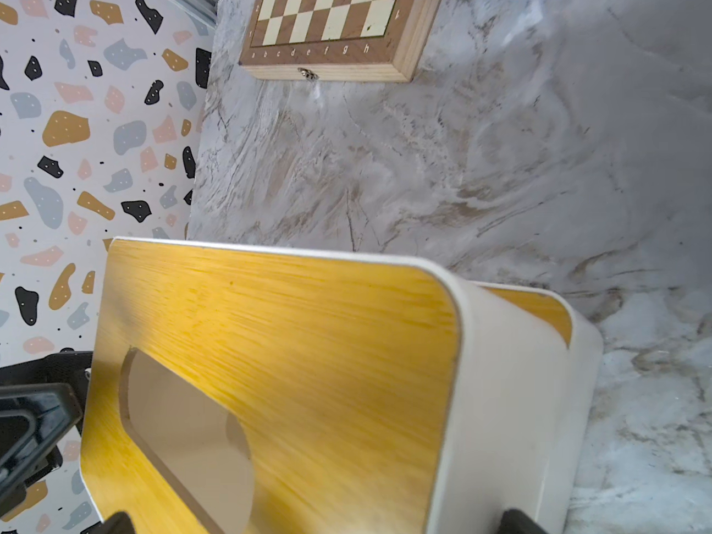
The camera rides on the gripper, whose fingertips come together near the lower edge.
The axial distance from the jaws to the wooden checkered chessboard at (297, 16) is 38.5 cm.
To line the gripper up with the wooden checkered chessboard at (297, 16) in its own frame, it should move 2.3 cm left and 17.5 cm up.
